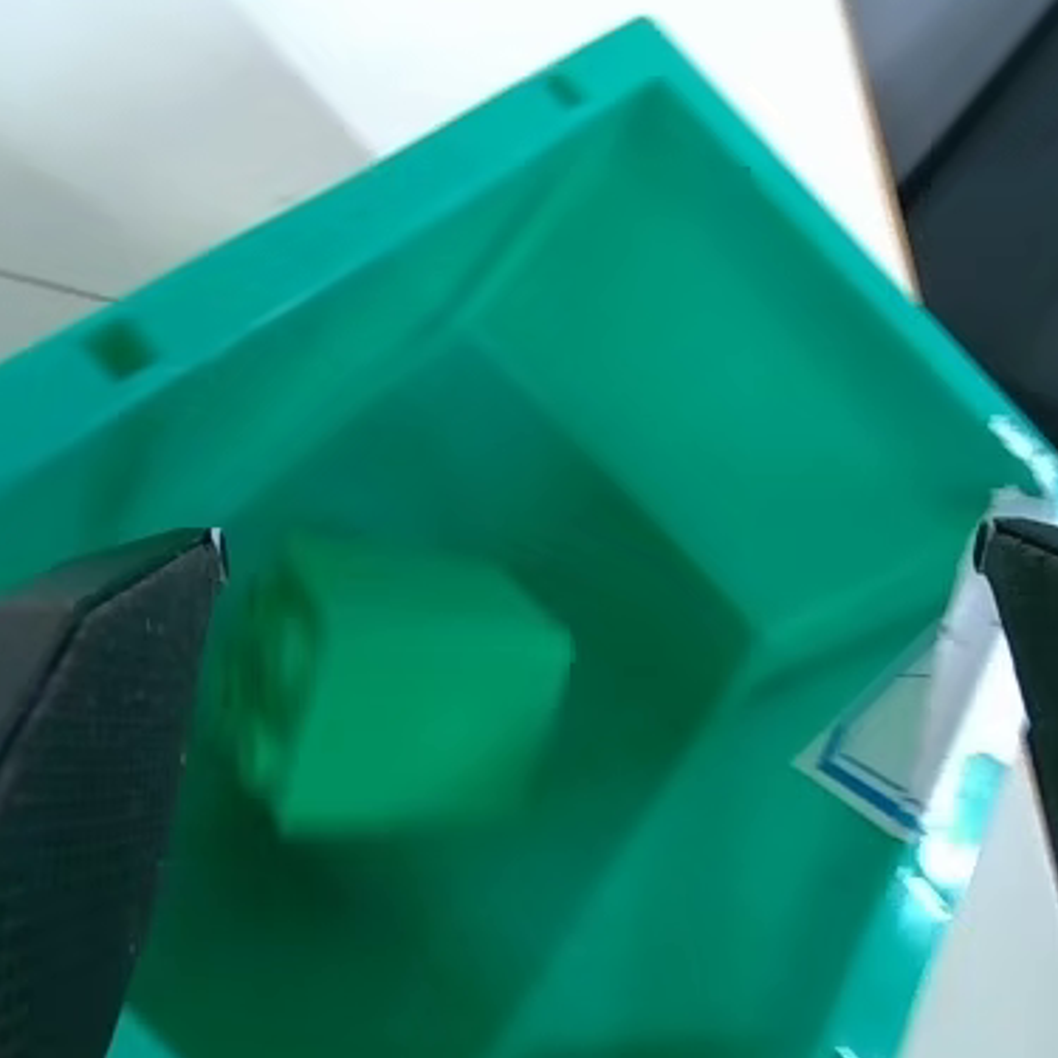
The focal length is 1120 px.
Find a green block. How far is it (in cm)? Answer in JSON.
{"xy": [373, 729], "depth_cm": 19.2}
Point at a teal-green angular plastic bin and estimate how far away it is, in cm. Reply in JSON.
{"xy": [560, 983], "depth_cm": 22.4}
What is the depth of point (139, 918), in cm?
8.4
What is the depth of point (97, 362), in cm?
12.4
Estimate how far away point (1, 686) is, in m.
0.066
